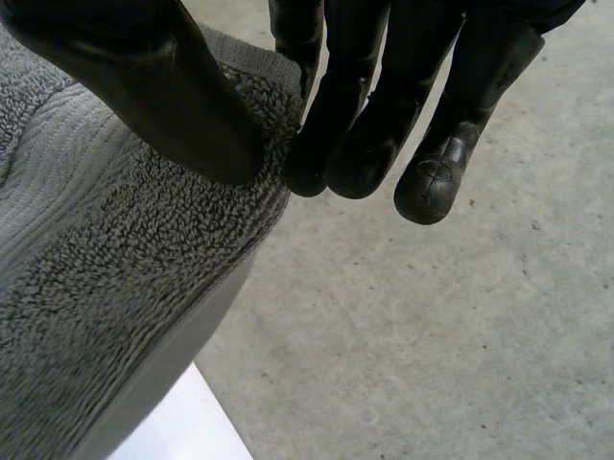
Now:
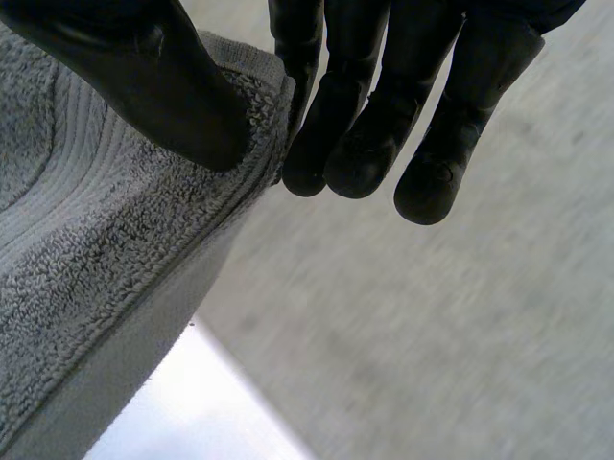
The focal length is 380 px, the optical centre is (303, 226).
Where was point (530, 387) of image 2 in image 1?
[398, 380]
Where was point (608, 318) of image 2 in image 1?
[461, 339]
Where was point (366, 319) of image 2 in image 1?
[289, 309]
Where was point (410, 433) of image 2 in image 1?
[304, 402]
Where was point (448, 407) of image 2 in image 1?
[337, 387]
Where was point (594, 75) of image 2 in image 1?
[492, 158]
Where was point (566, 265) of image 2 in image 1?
[442, 296]
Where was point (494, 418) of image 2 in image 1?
[368, 399]
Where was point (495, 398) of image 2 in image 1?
[372, 385]
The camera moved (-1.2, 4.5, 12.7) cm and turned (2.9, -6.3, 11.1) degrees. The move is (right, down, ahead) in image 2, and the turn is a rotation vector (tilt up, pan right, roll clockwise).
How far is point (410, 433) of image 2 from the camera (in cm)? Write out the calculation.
Same point in image 1: (304, 402)
Lens distortion: small
With the camera's turn undone = (304, 402) rotated by (-2.9, 6.3, -11.1) degrees = (383, 420)
Shift in x = 383 - 410 = -27 px
Pixels from centre = 383 - 303 = 80 px
Depth = (focal length * move right - pixels from centre * move ahead) / shift = (380 * (-1.2) - 80 * 12.7) / (-27) = (-456 - 1016) / (-27) = -1472 / (-27) = 54.5 cm
